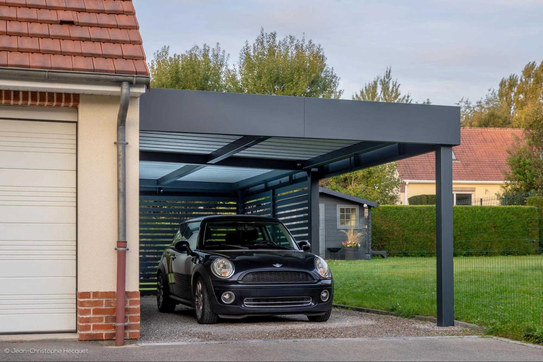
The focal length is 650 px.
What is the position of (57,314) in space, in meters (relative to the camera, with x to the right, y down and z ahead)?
(-2.35, 1.46, 7.15)

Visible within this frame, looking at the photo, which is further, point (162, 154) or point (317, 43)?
point (317, 43)

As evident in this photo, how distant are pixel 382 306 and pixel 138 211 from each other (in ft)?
17.0

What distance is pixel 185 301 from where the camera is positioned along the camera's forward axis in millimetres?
10016

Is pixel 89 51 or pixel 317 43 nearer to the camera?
pixel 89 51

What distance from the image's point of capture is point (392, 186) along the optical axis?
112 feet

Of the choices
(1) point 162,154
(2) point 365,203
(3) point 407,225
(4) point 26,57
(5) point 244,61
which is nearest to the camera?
(4) point 26,57

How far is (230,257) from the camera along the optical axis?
892 cm

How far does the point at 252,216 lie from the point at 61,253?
380 cm

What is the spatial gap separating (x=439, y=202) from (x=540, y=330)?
205 centimetres

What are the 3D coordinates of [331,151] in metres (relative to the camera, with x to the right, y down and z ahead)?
(1.02, -0.50, 11.00)

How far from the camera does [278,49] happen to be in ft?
136

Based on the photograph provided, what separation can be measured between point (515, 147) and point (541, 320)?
2498 centimetres

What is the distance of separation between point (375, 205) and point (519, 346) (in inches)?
762

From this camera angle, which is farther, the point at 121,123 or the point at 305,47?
the point at 305,47

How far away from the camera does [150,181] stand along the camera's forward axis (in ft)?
51.6

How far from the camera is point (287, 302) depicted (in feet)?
28.6

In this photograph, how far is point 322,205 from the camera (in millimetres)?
27156

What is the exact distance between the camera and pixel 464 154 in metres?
36.9

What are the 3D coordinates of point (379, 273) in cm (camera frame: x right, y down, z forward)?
(262, 224, 1583)

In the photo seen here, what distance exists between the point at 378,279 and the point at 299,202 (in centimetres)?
383

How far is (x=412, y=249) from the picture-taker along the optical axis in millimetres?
16766

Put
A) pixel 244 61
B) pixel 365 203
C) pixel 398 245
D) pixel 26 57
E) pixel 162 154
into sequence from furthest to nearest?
1. pixel 244 61
2. pixel 365 203
3. pixel 398 245
4. pixel 162 154
5. pixel 26 57
